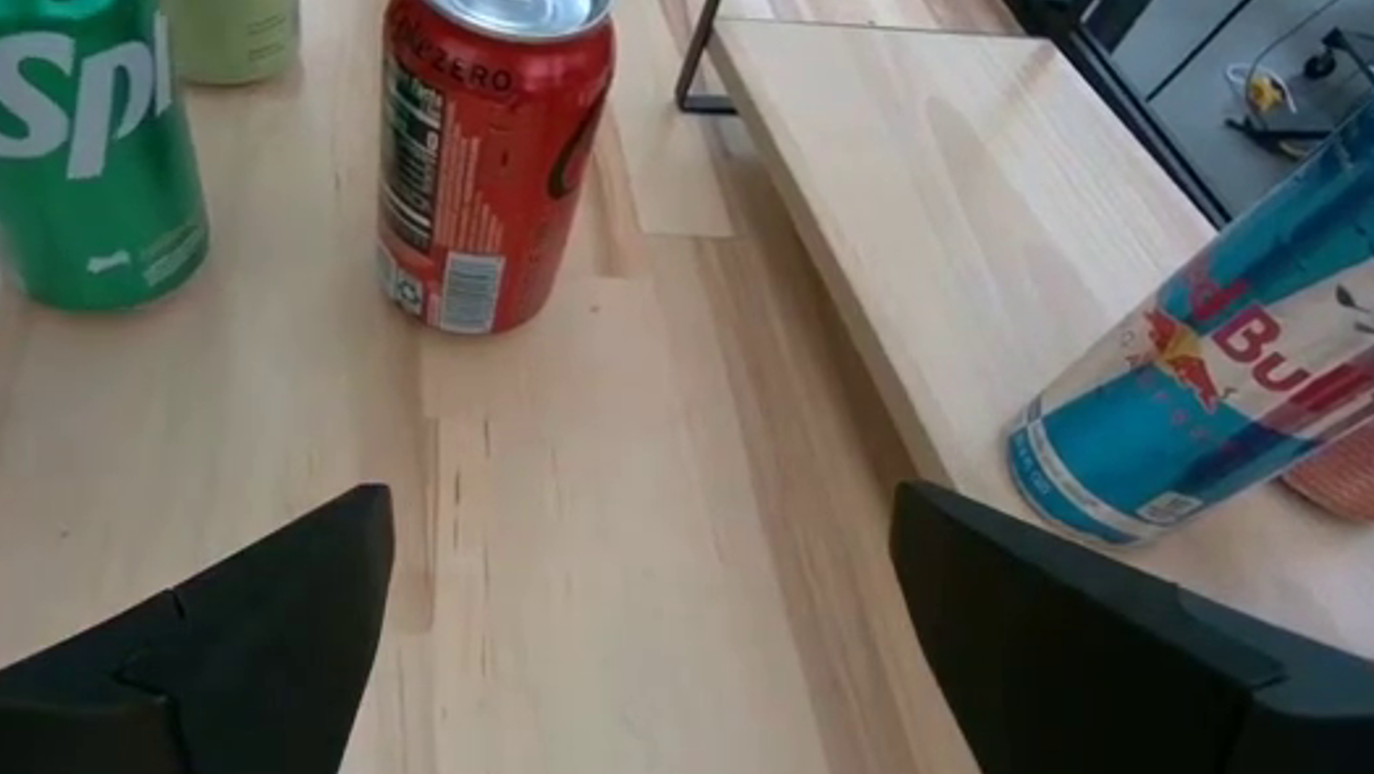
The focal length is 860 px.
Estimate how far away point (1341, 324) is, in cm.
18.1
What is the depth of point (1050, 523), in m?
0.251
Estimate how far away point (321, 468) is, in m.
0.265
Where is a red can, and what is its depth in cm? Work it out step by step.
Position in the image: (494, 127)
Opposite edges: (382, 125), (595, 129)
Size in the image = sqrt((595 - 382)^2 + (129 - 125)^2) = 213 px
Physical size: about 6.0 cm
Distance from the camera = focal length * physical size / size in the image = 860 * 6.0 / 213 = 24.2 cm
